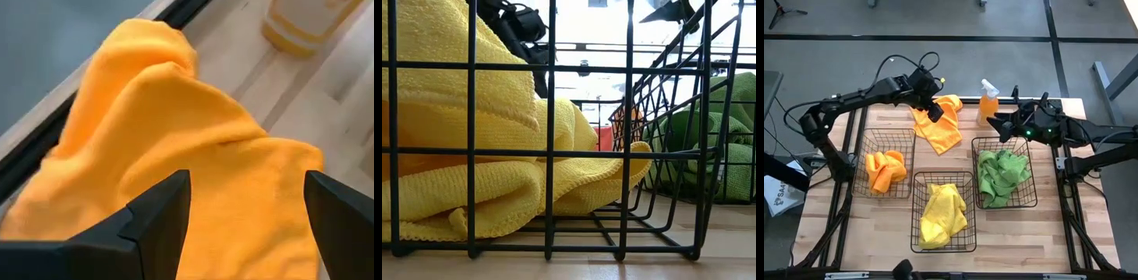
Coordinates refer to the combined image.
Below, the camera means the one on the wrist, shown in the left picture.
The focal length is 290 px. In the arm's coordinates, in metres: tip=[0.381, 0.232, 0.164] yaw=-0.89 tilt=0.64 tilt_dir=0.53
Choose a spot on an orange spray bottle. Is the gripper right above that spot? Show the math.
Orange spray bottle: pixel (312, 11)
Where the gripper would land: (217, 205)
Error right in the image ≈ 0.078 m
Error up in the image ≈ 0.165 m
Image right, in the arm's axes = (cos(yaw), sin(yaw)) = (cos(-0.89), sin(-0.89)) = (0.629, -0.777)
Image up, in the arm's axes = (-sin(yaw), cos(yaw)) = (0.777, 0.629)
Move = error right · image right + error up · image up = 0.078 · (0.629, -0.777) + 0.165 · (0.777, 0.629) = (0.177, 0.043) m
Goal = tip + move = (0.381, 0.232) + (0.177, 0.043) = (0.558, 0.275) m
Distance to move = √(0.177² + 0.043²) = 0.182 m
Lined up (within 0.02 m)? 0.182 ≥ 0.02, so no
